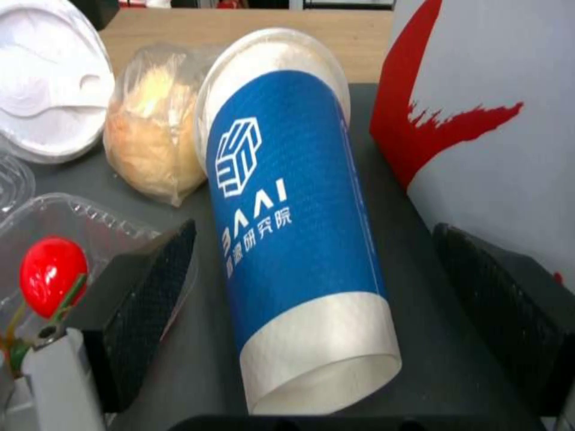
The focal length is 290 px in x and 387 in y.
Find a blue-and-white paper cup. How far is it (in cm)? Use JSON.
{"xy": [316, 340], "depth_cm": 8.5}
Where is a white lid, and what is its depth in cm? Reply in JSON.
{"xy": [57, 76], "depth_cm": 19.7}
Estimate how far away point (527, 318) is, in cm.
7.6
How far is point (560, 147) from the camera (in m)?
0.095
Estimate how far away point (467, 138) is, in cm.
13.5
